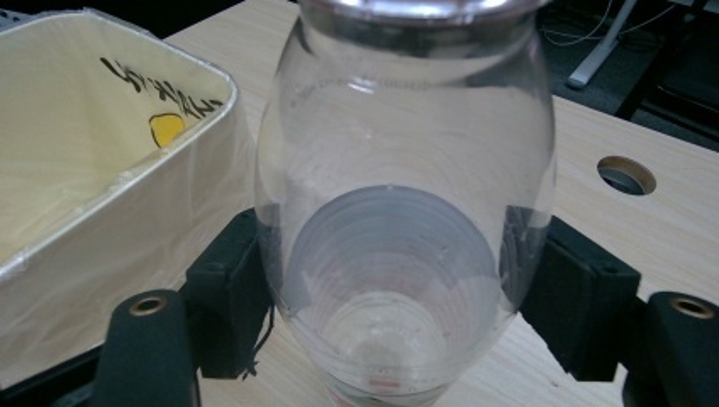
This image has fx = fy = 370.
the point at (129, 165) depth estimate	11.4 inches.
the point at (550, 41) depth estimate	64.3 inches.
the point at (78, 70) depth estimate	9.3 inches.
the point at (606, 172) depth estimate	13.9 inches.
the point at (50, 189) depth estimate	9.9 inches.
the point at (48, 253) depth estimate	4.7 inches.
